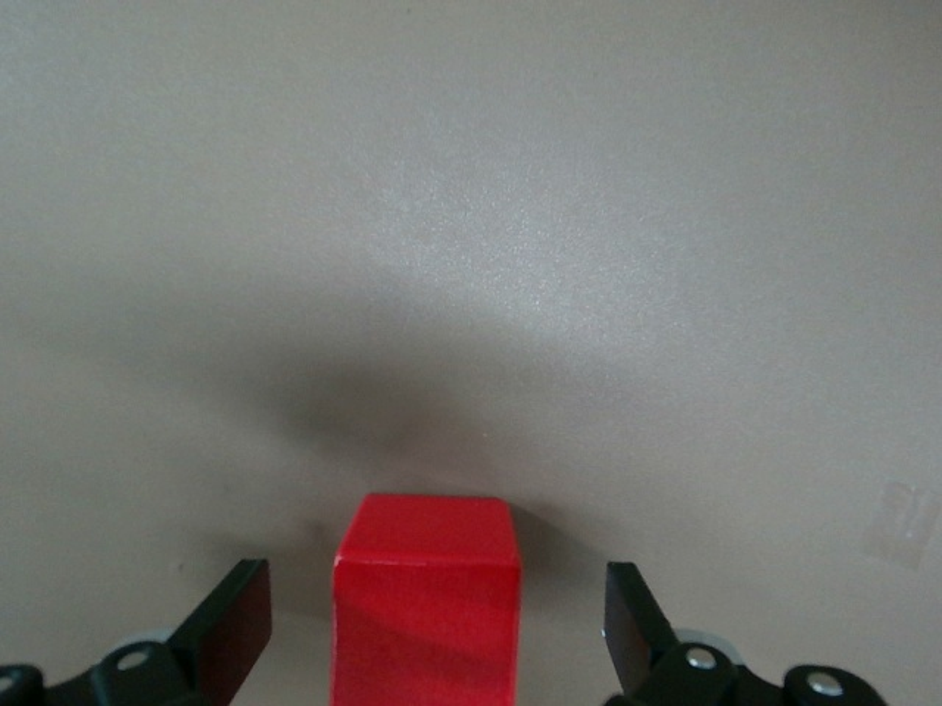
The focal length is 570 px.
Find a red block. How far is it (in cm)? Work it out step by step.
Location: (427, 567)
Edge pixels: (334, 599), (518, 603)
Size in pixels = √((518 − 334)² + (603 − 599)²) = 184 px
Actual size ≈ 4.7 cm
Distance = focal length × actual size / size in pixels = 570 × 4.7 / 184 = 14.6 cm
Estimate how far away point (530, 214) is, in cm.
18.6
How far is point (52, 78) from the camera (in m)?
0.177
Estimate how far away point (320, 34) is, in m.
0.178
